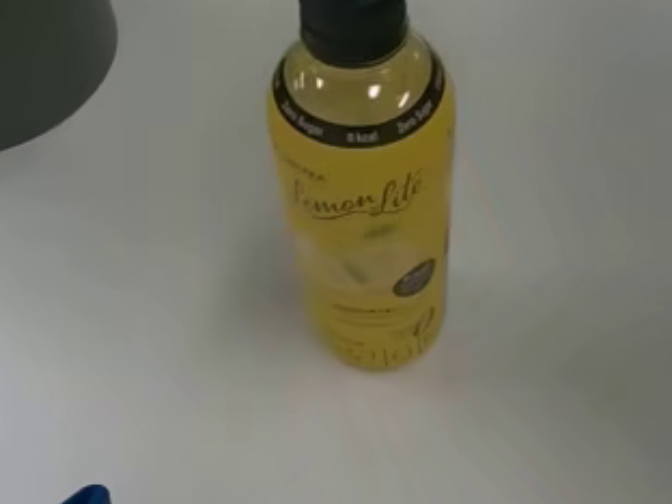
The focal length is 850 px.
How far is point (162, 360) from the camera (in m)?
0.399
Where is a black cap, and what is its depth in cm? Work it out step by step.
Pixel: (347, 1)
Edges: (300, 1), (403, 1)
Size in pixels = 403 - 300 = 103 px
Real size ≈ 2.9 cm
Depth = focal length · real size / size in pixels = 850 · 2.9 / 103 = 23.9 cm
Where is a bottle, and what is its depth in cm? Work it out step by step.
Pixel: (362, 130)
Edges: (276, 154), (451, 154)
Size in pixels = 451 - 276 = 175 px
Real size ≈ 5.7 cm
Depth = focal length · real size / size in pixels = 850 · 5.7 / 175 = 27.7 cm
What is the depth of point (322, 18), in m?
0.235
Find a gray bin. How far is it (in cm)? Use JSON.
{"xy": [14, 11], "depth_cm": 40.8}
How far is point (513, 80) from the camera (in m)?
0.487
